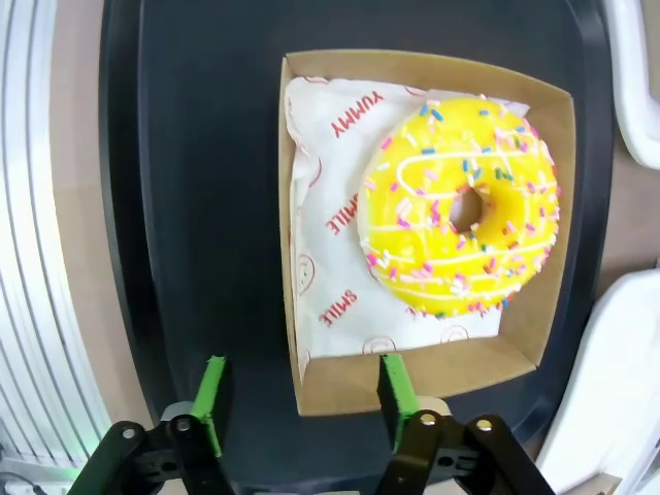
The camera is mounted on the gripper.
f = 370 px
camera range to the point at [264, 140] = 15.4 cm
the point at [52, 87] depth (from camera) = 12.5 cm
depth of the point at [608, 205] = 18.3 cm
